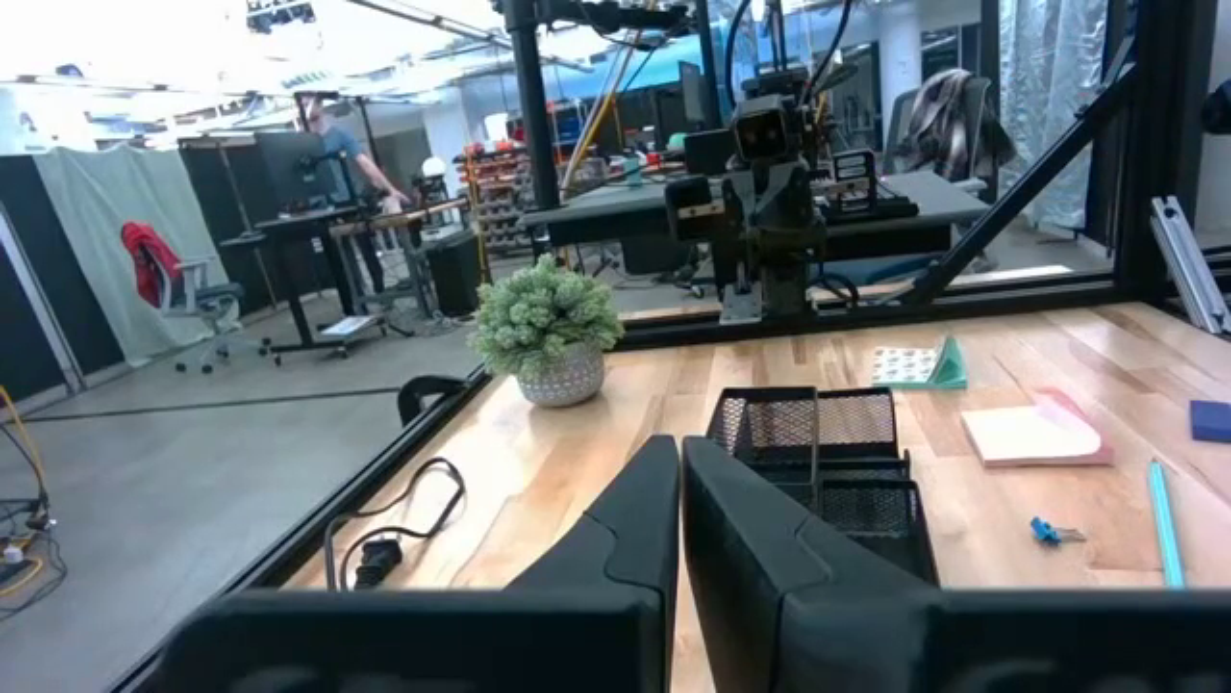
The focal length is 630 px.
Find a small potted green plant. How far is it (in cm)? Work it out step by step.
Pixel: (549, 320)
Edge pixels: (481, 298), (601, 360)
Size in the image = sqrt((601 - 481)^2 + (360 - 298)^2) = 135 px
Real size ≈ 13.9 cm
Depth = focal length * real size / size in the image = 630 * 13.9 / 135 = 64.9 cm
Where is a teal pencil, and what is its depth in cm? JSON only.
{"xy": [1168, 547], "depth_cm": 33.8}
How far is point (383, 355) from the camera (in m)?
3.733
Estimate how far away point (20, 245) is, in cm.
343.5
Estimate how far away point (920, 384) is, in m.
0.573
